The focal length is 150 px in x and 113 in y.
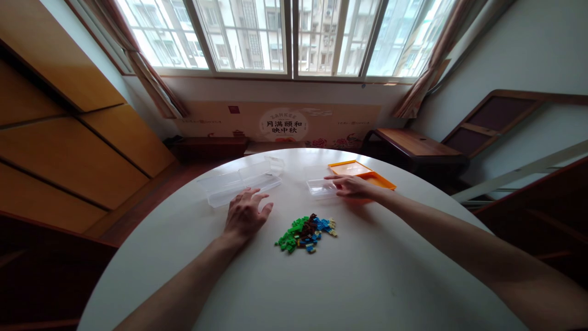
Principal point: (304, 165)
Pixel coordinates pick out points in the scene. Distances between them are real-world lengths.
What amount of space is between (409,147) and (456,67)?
3.563 ft

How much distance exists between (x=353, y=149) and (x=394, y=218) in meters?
2.09

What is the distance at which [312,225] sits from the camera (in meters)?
0.33

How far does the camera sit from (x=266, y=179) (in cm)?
48.8

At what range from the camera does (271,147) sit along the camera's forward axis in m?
1.96

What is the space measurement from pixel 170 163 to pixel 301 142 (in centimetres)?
147.2

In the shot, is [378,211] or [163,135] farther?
[163,135]

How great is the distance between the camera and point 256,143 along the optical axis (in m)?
1.96

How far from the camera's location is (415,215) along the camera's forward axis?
0.27 metres

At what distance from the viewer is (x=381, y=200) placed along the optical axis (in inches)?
12.57

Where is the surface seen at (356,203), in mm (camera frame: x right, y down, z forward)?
(134, 129, 378)

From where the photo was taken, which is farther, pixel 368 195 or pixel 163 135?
pixel 163 135

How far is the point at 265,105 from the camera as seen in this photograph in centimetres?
162.6

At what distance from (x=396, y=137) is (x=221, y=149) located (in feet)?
6.52

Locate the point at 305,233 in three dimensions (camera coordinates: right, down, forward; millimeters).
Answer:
(2, 189, 312)

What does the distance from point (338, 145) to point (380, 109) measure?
0.78 m

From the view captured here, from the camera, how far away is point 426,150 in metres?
1.24

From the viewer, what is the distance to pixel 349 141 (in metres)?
2.13

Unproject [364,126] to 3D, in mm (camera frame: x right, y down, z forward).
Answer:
(794, -700, 1931)

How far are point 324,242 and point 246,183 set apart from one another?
0.29 meters
